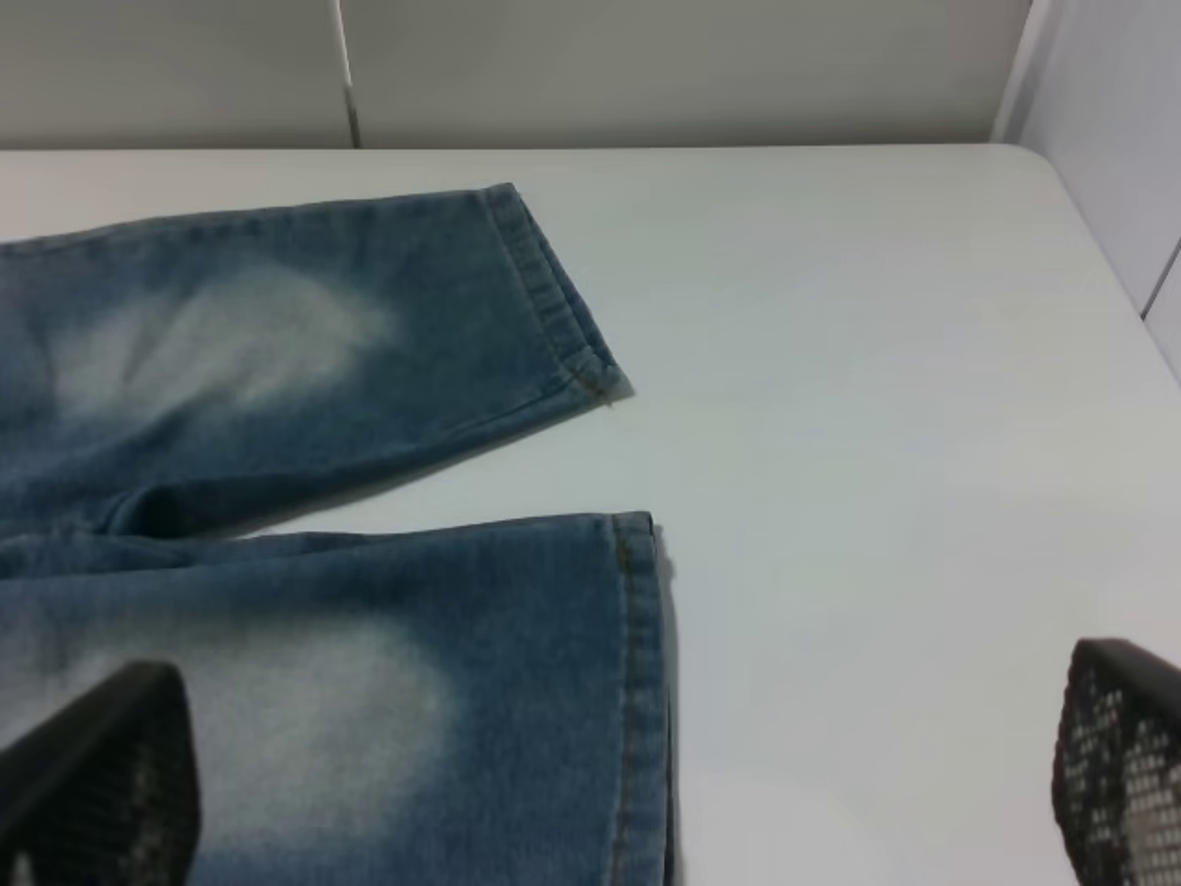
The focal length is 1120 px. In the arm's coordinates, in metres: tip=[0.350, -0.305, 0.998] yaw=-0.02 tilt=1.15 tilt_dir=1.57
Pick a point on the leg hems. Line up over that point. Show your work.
Leg hems: at (637, 611)
Spot straight below the gripper: below the image
Error right in the image ≈ 0.012 m
Error up in the image ≈ 0.203 m
Image right, in the arm's axes = (cos(yaw), sin(yaw)) = (cos(-0.02), sin(-0.02)) = (1.000, -0.020)
Image up, in the arm's axes = (-sin(yaw), cos(yaw)) = (0.020, 1.000)
Move = error right · image right + error up · image up = 0.012 · (1.000, -0.020) + 0.203 · (0.020, 1.000) = (0.016, 0.203) m
Goal = tip + move = (0.350, -0.305) + (0.016, 0.203) = (0.366, -0.102) m
Distance to move = √(0.016² + 0.203²) = 0.204 m
Lined up already (within 0.02 m)? 0.204 ≥ 0.02, so no
